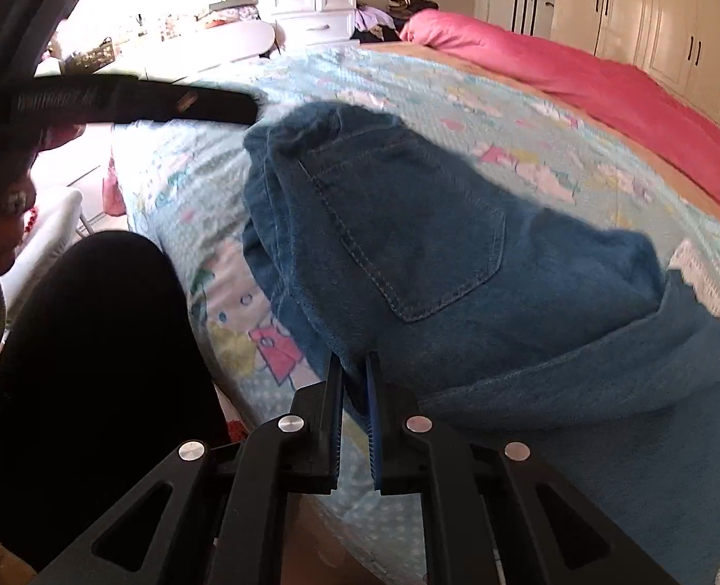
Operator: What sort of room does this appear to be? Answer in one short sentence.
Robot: It appears to be a bedroom.
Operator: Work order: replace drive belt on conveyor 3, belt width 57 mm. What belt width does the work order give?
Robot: 57 mm
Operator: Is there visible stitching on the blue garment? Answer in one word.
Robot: Yes
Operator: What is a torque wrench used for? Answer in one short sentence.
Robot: It tightens bolts or nuts to a set torque.
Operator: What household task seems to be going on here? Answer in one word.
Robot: Folding
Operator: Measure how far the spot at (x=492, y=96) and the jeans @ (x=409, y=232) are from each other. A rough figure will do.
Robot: 434 mm
